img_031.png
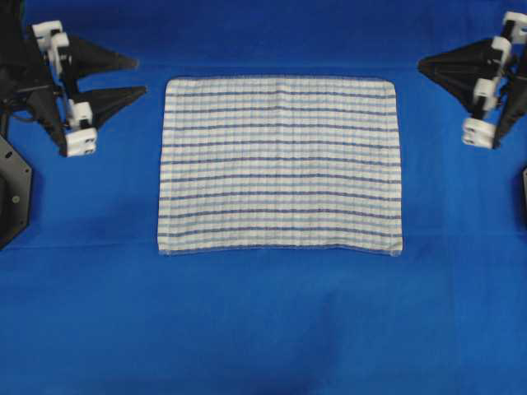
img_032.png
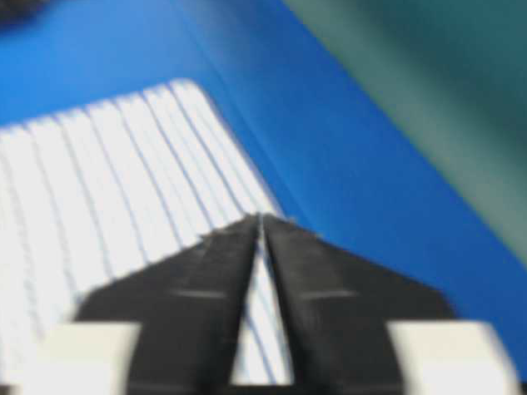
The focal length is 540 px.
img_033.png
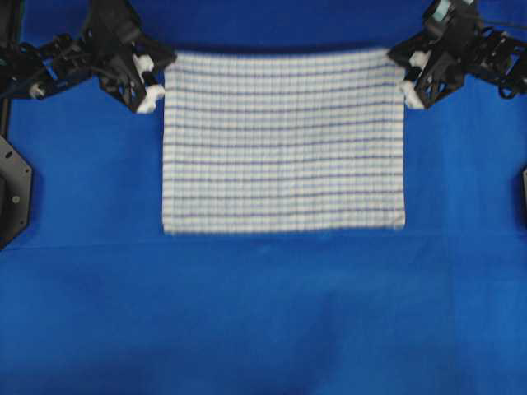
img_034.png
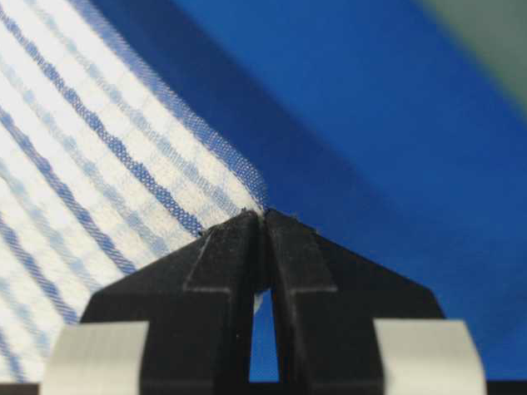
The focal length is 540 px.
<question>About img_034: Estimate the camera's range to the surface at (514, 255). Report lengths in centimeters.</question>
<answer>21.3 centimetres</answer>
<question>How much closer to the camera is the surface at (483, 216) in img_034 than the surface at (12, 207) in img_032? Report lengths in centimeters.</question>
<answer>21.4 centimetres</answer>
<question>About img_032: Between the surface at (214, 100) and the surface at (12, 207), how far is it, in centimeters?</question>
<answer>20.8 centimetres</answer>
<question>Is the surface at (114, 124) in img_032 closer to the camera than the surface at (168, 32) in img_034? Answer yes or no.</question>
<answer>No</answer>
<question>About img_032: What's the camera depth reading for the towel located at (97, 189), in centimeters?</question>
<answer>44.2 centimetres</answer>
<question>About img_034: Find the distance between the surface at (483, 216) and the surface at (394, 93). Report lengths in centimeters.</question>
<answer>6.3 centimetres</answer>
